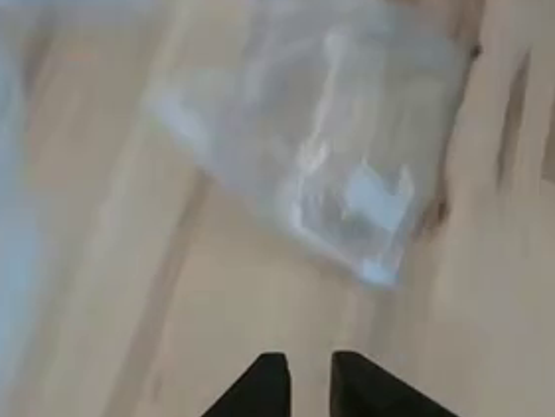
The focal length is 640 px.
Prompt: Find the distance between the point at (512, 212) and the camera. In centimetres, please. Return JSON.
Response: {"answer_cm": 36.7}

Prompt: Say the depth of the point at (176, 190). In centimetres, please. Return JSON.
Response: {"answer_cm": 35.3}

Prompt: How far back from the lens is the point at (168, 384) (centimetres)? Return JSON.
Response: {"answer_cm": 31.4}

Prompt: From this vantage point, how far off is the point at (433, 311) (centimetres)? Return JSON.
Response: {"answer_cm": 34.2}

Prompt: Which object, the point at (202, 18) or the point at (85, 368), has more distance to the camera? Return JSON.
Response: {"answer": "point at (202, 18)"}

